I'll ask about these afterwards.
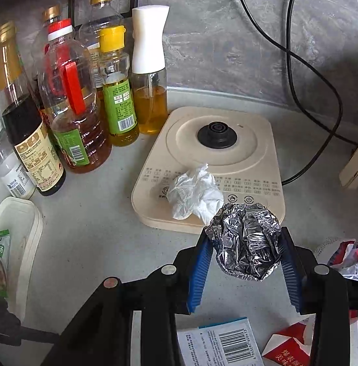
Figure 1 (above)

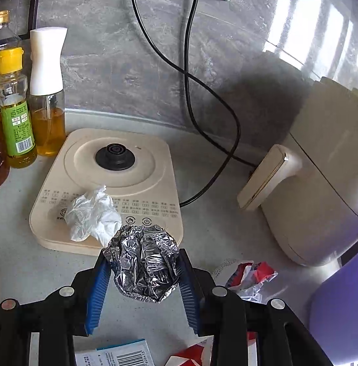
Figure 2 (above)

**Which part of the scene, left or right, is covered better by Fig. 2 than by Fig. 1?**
right

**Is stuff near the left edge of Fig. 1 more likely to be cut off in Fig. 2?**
yes

